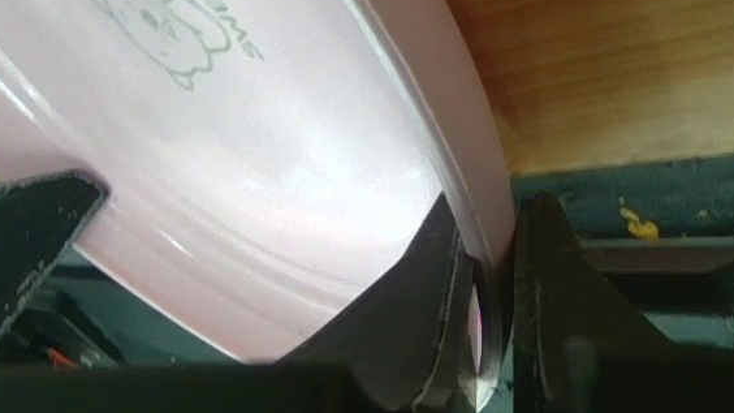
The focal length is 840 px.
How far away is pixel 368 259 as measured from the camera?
0.195 metres

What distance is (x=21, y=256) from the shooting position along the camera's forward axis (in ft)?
0.800

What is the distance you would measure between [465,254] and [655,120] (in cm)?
4.3

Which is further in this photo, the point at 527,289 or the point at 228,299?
the point at 228,299

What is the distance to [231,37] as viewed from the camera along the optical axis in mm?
168

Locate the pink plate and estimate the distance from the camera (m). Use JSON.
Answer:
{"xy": [160, 39], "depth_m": 0.187}

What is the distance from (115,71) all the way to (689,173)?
0.448 ft

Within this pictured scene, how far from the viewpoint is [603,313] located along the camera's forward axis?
0.089m

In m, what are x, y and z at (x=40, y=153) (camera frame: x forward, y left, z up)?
(0.251, 0.090, 0.016)

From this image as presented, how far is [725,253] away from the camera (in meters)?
0.163

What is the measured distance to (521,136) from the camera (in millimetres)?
153

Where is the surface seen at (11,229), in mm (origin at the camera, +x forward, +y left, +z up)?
(244, 94, -5)

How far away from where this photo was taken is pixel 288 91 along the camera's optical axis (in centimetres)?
17.0

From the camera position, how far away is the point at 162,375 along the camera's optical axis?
3.7 cm

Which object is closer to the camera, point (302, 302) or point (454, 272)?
point (454, 272)

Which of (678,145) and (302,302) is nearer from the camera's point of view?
(678,145)

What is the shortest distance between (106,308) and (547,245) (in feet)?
1.126

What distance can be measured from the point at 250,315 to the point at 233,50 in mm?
90
